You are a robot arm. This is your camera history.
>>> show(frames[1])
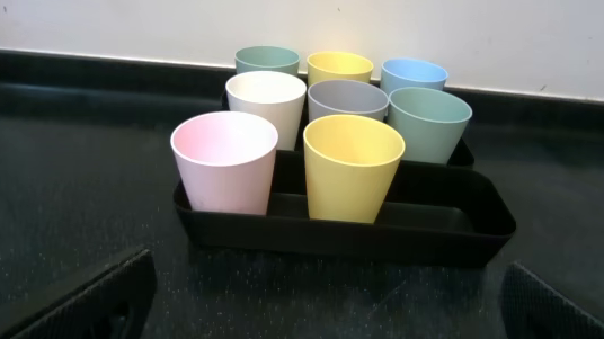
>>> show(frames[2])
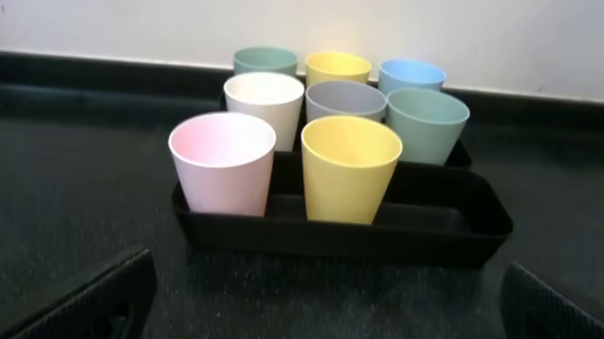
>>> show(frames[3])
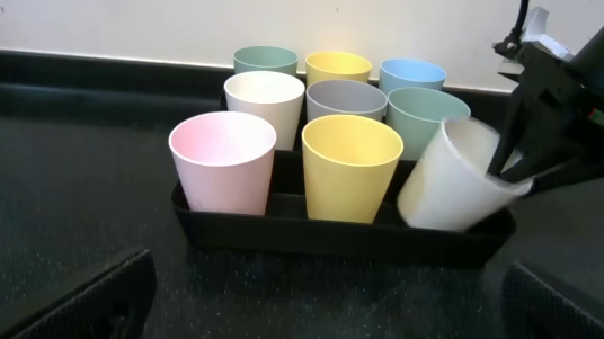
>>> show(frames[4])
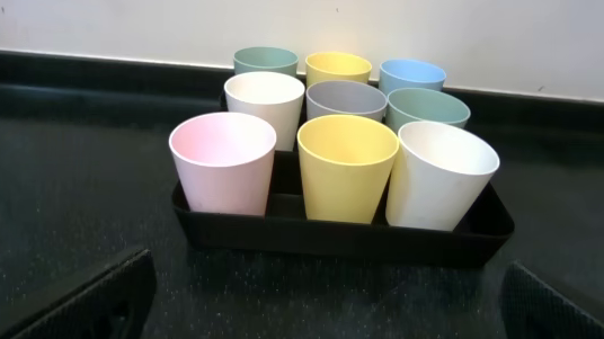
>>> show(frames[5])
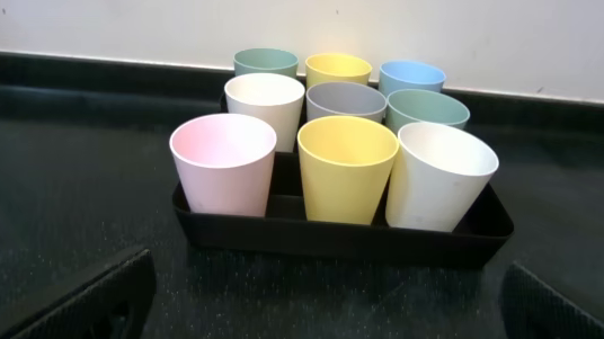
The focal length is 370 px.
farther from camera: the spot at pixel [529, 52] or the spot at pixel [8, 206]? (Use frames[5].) The spot at pixel [529, 52]
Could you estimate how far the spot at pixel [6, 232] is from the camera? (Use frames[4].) Around 29.8 cm
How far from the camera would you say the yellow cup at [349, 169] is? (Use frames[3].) Around 25.1 cm
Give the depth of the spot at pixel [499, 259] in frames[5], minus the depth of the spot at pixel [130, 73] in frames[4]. -22.1 cm
